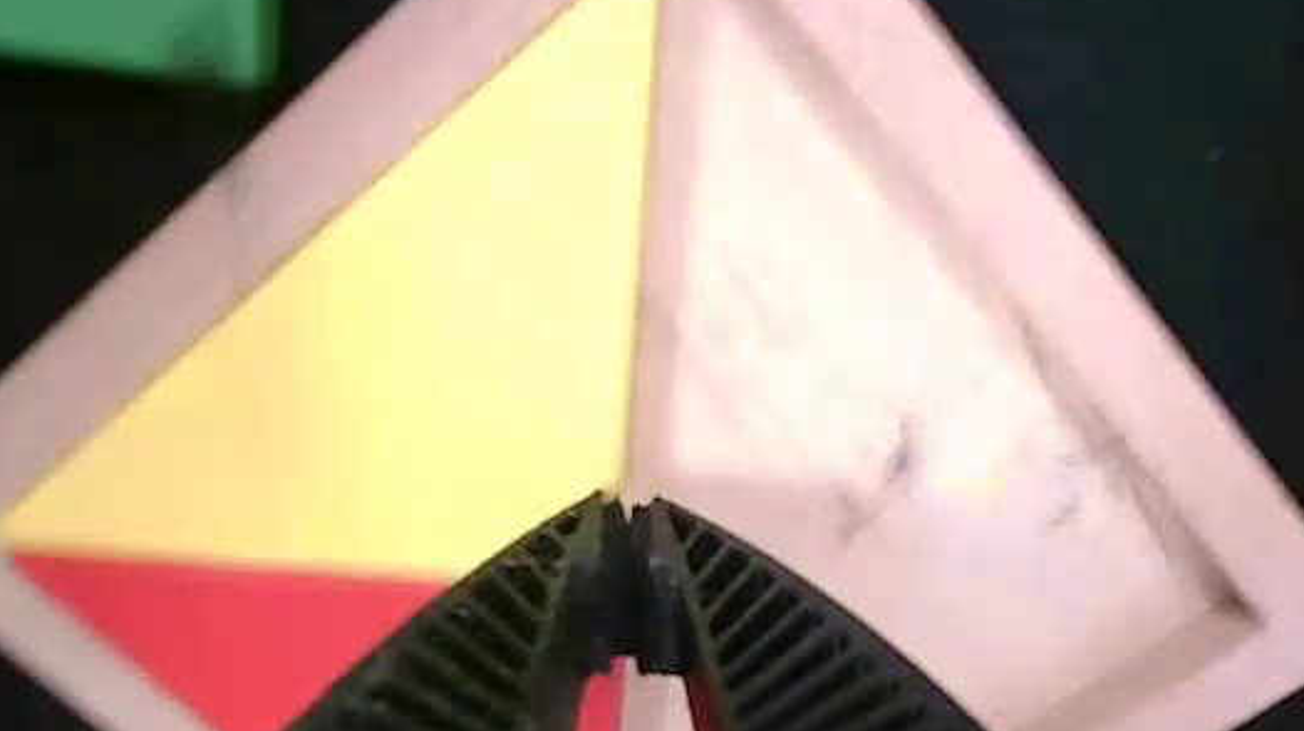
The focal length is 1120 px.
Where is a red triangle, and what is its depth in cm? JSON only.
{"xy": [246, 645], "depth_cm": 12.6}
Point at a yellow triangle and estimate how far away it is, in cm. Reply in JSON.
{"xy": [417, 387], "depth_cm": 12.0}
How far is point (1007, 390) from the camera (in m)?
0.123
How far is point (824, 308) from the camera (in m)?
0.120
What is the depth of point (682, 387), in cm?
12.3
